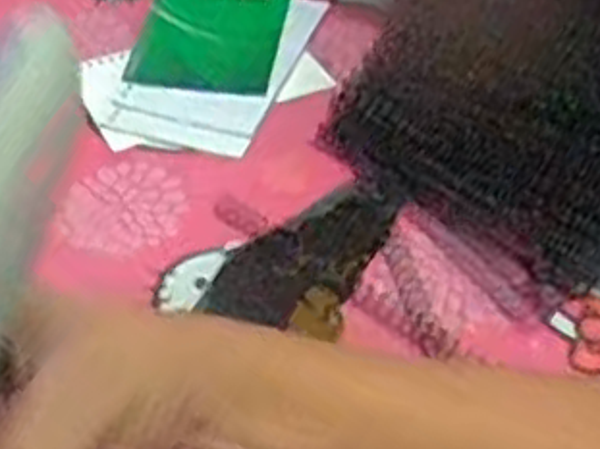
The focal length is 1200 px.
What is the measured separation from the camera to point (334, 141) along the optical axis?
0.629 meters

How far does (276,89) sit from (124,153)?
0.295 ft

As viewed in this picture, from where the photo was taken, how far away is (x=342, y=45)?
2.264 ft

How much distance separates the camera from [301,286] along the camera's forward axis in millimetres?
546

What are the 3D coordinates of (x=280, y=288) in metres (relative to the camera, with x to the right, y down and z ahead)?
(-0.009, 0.029, 0.547)

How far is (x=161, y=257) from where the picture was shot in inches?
21.99

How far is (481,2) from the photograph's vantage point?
2.456 feet

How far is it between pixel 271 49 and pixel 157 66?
65 mm

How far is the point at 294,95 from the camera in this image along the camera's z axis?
64.3 centimetres

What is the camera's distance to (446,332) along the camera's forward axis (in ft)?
1.727

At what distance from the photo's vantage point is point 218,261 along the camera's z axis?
21.63 inches

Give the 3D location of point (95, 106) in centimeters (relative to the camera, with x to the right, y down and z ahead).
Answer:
(-11.0, -6.3, 63.5)

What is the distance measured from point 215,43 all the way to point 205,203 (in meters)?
0.122

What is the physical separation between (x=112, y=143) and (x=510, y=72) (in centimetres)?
26.3

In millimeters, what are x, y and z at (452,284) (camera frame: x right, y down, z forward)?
(67, 26, 549)

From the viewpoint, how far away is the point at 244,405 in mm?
361

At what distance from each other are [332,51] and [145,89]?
0.114 meters
